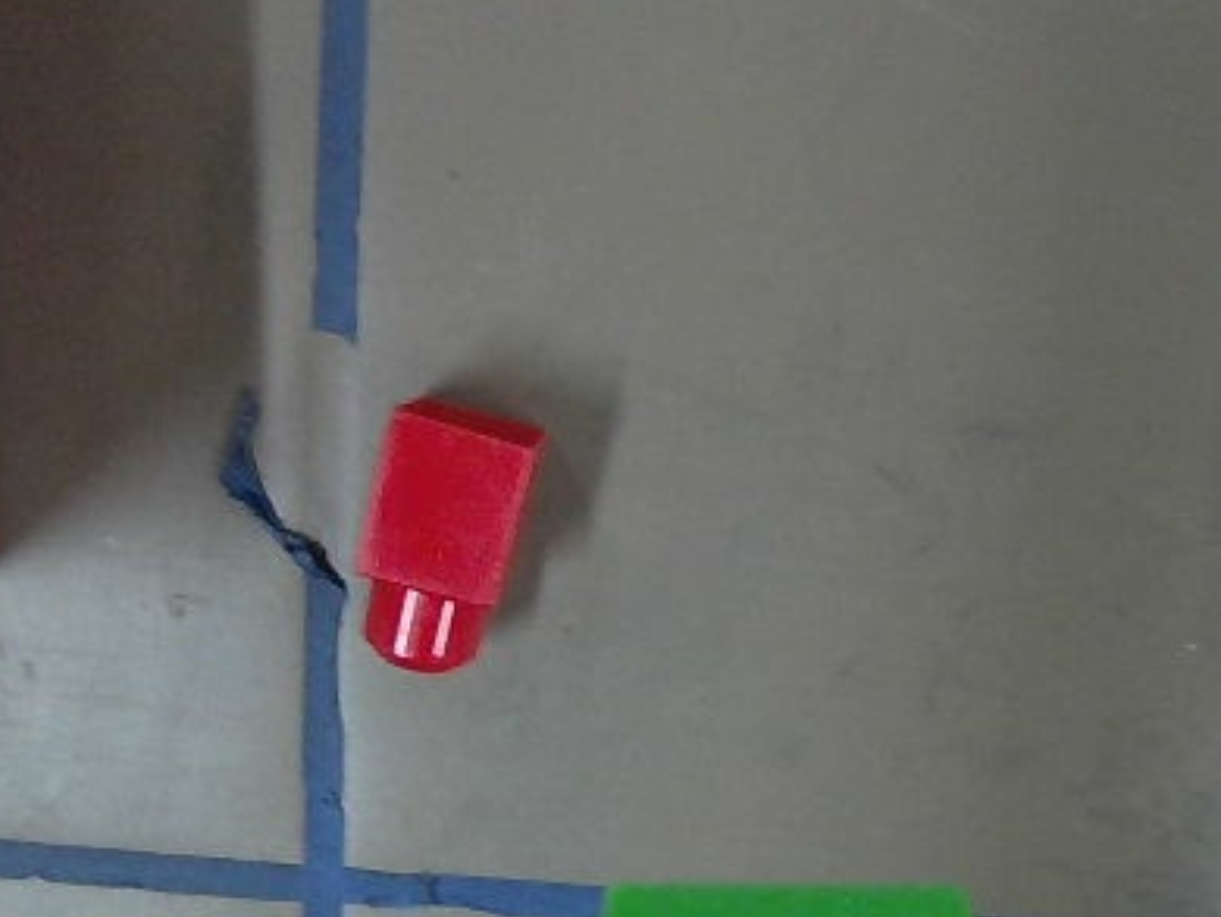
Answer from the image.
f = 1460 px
- est. length of the red block: 58 millimeters
- grip width for the red block: 31 millimeters
